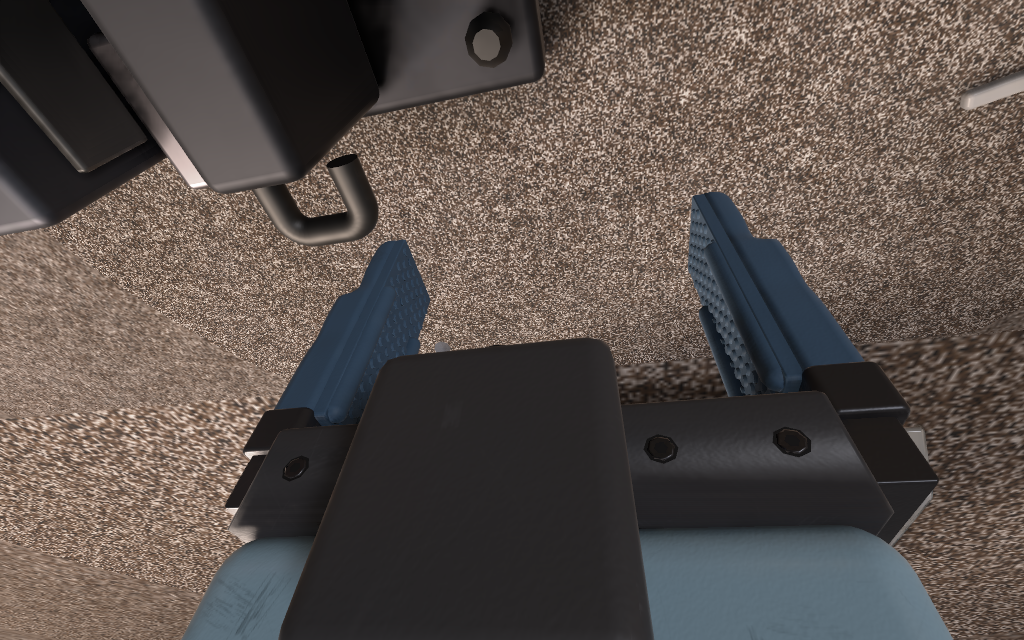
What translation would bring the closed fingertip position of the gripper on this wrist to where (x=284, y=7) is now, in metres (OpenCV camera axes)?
(-0.112, -0.114, 0.040)

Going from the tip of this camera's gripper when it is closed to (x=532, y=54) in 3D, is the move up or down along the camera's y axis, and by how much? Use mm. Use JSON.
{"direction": "up", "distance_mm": 138}

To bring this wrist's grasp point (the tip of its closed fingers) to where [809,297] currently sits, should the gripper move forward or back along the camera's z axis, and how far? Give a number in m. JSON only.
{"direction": "back", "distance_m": 0.060}

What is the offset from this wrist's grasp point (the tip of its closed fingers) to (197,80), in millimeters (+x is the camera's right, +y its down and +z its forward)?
(-133, -68, 15)

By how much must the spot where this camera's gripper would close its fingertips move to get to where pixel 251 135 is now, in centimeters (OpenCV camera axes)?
(-12.0, -5.3, 2.8)

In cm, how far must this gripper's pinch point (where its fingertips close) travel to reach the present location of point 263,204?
16.3

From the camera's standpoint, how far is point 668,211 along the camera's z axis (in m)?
0.388

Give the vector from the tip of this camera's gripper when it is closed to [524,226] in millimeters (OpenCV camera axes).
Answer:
(-1, -62, 251)

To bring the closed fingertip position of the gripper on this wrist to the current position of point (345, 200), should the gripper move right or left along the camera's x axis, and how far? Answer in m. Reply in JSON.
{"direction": "left", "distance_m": 0.097}

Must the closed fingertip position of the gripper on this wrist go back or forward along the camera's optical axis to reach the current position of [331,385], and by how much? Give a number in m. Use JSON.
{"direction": "back", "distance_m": 0.049}

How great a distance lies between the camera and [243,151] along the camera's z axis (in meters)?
0.189

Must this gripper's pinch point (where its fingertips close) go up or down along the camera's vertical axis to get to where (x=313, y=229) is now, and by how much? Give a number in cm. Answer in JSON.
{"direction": "up", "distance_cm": 2.5}

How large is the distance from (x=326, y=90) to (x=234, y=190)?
6.8 centimetres

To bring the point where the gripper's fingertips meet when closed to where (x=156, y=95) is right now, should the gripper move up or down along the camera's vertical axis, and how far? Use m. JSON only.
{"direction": "up", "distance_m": 0.065}

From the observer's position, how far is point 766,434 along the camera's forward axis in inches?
2.54

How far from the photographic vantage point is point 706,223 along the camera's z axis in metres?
0.126

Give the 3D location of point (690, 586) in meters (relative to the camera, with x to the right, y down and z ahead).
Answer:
(0.021, 0.031, 0.052)

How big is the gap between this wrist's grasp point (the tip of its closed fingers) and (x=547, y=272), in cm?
28.5

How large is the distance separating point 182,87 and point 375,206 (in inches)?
3.48

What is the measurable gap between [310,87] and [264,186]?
52mm
